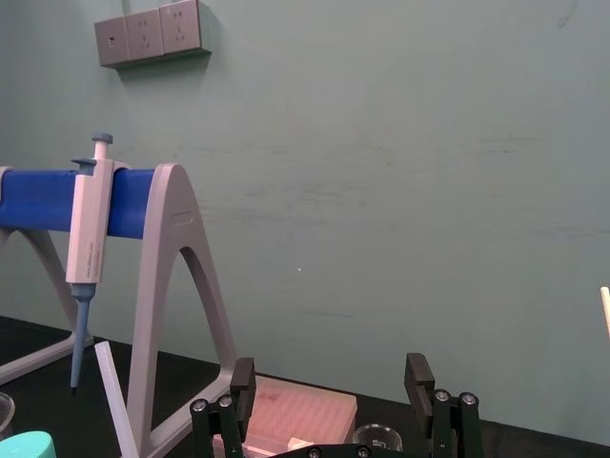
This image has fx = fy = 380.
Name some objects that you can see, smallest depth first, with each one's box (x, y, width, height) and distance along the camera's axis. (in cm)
- white plastic stick: [94, 341, 45, 117]; 19.0 cm
- clear plastic cup: [353, 424, 49, 27]; 31.7 cm
- pink pipette tip box: [214, 376, 143, 82]; 33.0 cm
- pipette stand: [96, 164, 140, 294]; 34.9 cm
- white pipette: [66, 134, 57, 261]; 35.1 cm
- pipette stand: [0, 227, 77, 158]; 50.4 cm
- wall power socket: [94, 0, 118, 69]; 70.8 cm

